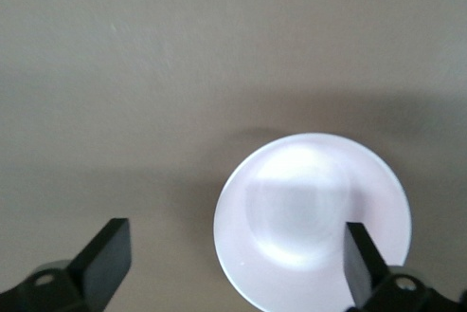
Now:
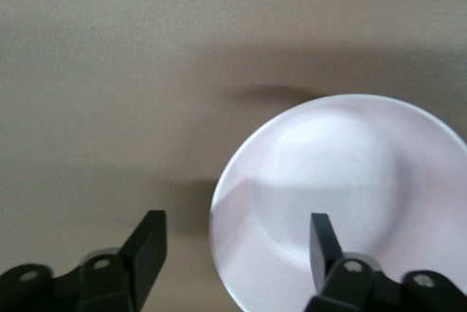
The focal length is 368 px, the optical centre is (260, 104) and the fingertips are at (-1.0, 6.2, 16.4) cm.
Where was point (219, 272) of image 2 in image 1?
[217, 258]
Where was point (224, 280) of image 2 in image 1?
[221, 264]
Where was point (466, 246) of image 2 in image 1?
[395, 246]
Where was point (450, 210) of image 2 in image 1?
[386, 222]
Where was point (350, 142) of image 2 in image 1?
[318, 170]
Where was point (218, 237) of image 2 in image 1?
[217, 233]
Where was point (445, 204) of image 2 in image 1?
[383, 218]
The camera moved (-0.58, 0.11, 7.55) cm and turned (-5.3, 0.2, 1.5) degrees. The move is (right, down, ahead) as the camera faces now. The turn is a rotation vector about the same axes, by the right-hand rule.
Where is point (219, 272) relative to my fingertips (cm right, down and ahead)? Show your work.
Match in image 1: (217, 258)
Lens distortion: small
Corrected for the turn = (217, 258) rotated by (5.3, -0.2, -1.5) degrees = (221, 220)
Disparity in y = 220 - 272 = -52 px
Pixels from centre = 220 - 104 = 116 px
Depth = (focal length * move down - pixels from centre * move ahead) / disparity = (368 * 0.11 - 116 * 7.55) / (-52) = (40.48 - 875.8) / (-52) = -835.32 / (-52) = 16.1 cm
Right of the camera = (x - centre x) * depth / focal length = (219 - 260) * 16.1 / 368 = -1.8 cm
Down from the camera = (y - centre y) * depth / focal length = (272 - 104) * 16.1 / 368 = 7.4 cm
Offset = (right, down, depth) - fingertips = (-1.8, 7.4, 16.1) - (-1.0, 6.2, 16.4) = (-0.8, 1.2, -0.3) cm
Is that point where the fingertips would close? maybe
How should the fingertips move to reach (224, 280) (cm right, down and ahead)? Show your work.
Match in image 1: (221, 264)
Lens distortion: small
Corrected for the turn = (221, 264) rotated by (5.3, -0.2, -1.5) degrees = (225, 226)
Disparity in y = 226 - 280 = -54 px
Pixels from centre = 226 - 104 = 122 px
Depth = (focal length * move down - pixels from centre * move ahead) / disparity = (368 * 0.11 - 122 * 7.55) / (-54) = (40.48 - 921.1) / (-54) = -880.62 / (-54) = 16.3 cm
Right of the camera = (x - centre x) * depth / focal length = (224 - 260) * 16.3 / 368 = -1.6 cm
Down from the camera = (y - centre y) * depth / focal length = (280 - 104) * 16.3 / 368 = 7.8 cm
Offset = (right, down, depth) - fingertips = (-1.6, 7.8, 16.3) - (-1.0, 6.2, 16.4) = (-0.6, 1.6, -0.1) cm
Is that point where the fingertips would close? maybe
